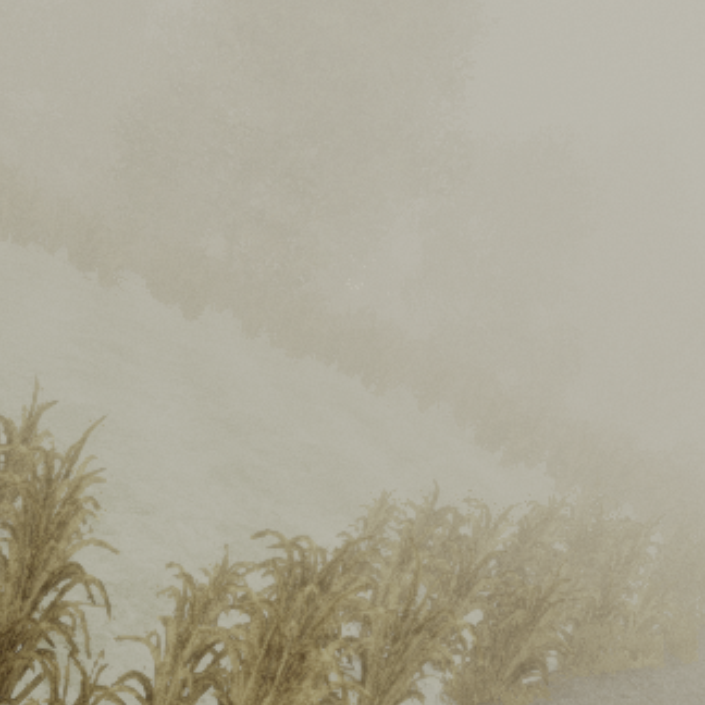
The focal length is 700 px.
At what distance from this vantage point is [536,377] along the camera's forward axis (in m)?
32.1

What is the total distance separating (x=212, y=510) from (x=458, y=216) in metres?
27.3

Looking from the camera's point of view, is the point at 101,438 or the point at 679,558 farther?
the point at 679,558

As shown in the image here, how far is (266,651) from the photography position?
13.2ft

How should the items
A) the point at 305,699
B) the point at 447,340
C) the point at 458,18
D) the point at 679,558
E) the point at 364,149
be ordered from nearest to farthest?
the point at 305,699
the point at 679,558
the point at 364,149
the point at 458,18
the point at 447,340

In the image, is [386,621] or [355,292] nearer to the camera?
[386,621]

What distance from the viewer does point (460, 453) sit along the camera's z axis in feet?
66.3

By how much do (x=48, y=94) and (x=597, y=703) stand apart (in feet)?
114

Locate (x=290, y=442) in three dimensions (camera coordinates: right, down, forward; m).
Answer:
(-1.28, 1.90, 14.11)

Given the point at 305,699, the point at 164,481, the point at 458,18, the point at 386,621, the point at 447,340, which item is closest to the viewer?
the point at 305,699

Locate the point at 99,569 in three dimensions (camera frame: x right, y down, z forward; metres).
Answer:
(-2.66, 2.28, 6.92)

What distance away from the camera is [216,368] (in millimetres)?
17035

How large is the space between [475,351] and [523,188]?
300 inches

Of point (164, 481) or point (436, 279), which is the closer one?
point (164, 481)

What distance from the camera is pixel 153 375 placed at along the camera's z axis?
46.9 feet

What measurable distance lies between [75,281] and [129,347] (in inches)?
196

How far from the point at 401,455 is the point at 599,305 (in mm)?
34219

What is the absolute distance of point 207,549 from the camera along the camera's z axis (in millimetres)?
8368
